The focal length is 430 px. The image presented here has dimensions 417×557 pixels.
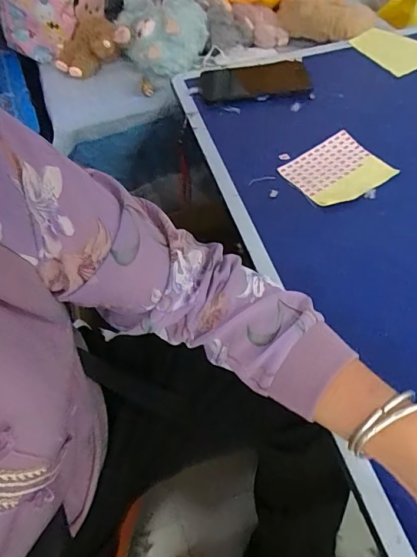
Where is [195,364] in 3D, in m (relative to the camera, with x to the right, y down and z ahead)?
(-0.018, 0.123, 0.612)

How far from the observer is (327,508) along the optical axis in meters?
0.622

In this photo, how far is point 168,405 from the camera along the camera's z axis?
519 mm

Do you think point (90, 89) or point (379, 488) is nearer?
point (379, 488)

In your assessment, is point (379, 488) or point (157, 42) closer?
point (379, 488)

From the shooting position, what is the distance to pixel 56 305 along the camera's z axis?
28.9 cm

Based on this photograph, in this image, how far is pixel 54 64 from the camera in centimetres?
71.5

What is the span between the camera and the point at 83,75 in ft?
2.329

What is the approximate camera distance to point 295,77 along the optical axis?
2.158 feet

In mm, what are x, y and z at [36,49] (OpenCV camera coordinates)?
(-294, -391, 729)

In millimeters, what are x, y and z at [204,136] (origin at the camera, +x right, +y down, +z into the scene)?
(-5, -200, 601)

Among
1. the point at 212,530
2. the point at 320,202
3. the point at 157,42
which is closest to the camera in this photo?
the point at 320,202

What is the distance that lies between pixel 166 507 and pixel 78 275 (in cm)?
70.2

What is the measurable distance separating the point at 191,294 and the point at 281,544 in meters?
0.522

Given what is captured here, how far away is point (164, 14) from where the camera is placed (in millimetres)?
684

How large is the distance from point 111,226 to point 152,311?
3.22 inches

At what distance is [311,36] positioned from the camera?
0.728 m

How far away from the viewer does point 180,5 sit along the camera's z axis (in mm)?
677

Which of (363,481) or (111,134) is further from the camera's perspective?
(111,134)

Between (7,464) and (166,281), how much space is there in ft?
0.529

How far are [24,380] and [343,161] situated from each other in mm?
467

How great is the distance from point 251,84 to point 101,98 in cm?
24.2

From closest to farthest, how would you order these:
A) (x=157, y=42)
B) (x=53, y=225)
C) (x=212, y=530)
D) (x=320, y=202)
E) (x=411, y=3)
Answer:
(x=53, y=225) < (x=320, y=202) < (x=157, y=42) < (x=212, y=530) < (x=411, y=3)
